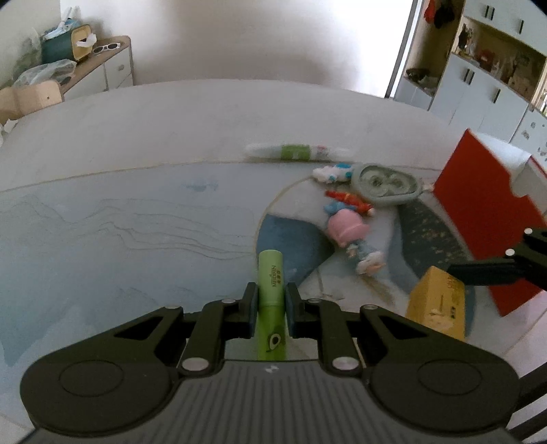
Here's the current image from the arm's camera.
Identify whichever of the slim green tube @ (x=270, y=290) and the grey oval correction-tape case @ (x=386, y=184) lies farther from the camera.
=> grey oval correction-tape case
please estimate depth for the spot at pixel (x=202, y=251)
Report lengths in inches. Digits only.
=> 8.1
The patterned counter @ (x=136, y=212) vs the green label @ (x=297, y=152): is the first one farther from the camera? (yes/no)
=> no
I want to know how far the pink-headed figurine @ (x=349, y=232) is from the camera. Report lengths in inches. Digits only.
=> 8.0
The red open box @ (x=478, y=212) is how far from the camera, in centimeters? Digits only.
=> 22.6
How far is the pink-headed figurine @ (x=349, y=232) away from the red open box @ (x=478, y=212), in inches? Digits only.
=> 7.2
